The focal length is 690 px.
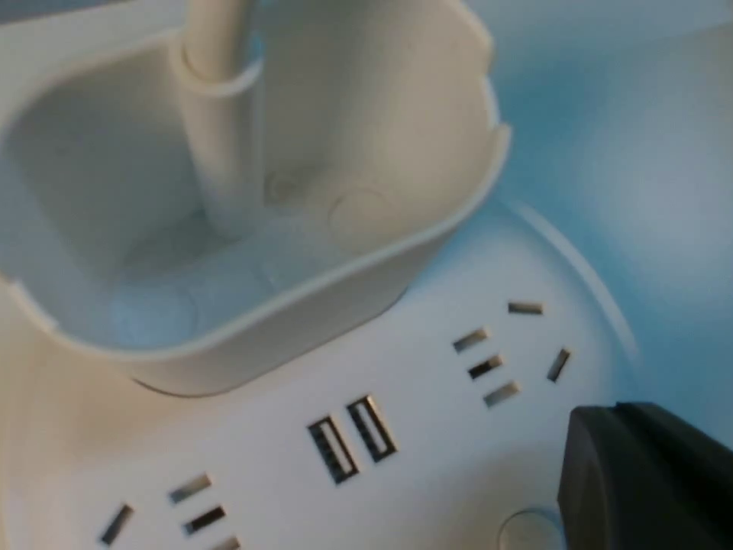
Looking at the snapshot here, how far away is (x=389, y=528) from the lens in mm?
122

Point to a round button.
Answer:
(527, 531)

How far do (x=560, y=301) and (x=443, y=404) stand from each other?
0.103ft

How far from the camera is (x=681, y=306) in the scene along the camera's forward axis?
17.5cm

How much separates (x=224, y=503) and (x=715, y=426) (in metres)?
0.12

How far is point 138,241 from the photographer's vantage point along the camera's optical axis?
125 millimetres

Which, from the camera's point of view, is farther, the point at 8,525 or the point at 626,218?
the point at 626,218

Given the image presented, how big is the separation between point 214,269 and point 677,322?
11.6cm

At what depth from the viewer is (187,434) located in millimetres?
121

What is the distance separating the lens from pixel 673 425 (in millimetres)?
113

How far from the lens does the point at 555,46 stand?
0.619 feet

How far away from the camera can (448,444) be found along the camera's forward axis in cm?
12.7

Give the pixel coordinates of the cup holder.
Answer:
[230,230]

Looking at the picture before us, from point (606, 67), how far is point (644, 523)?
0.14 metres

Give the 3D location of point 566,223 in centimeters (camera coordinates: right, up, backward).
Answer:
(5.0, 1.3, -17.5)

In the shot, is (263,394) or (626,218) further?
(626,218)

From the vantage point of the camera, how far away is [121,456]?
11.9 centimetres

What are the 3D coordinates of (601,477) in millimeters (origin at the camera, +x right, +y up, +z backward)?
(33, -28, -96)

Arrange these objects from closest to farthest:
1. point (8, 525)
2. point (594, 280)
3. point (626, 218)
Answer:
point (8, 525) < point (594, 280) < point (626, 218)
